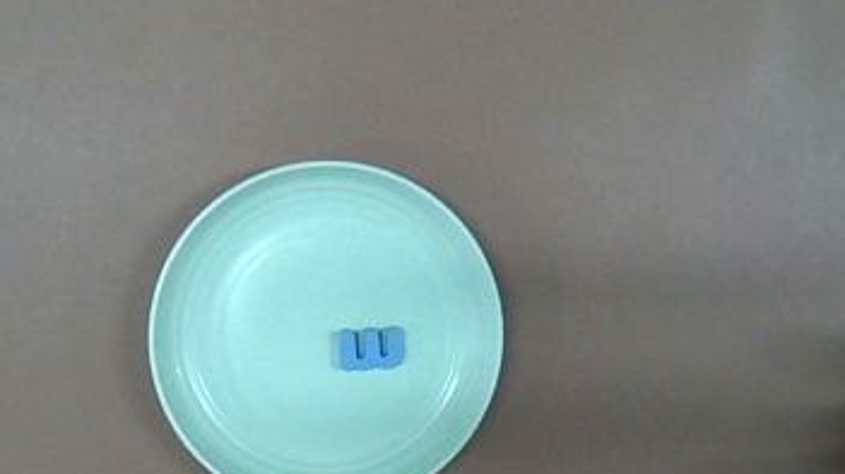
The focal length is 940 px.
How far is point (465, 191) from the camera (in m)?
0.549
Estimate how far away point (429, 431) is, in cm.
55.1
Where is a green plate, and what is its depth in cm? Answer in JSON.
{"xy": [304, 412], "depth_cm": 54.8}
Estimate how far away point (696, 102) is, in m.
0.559
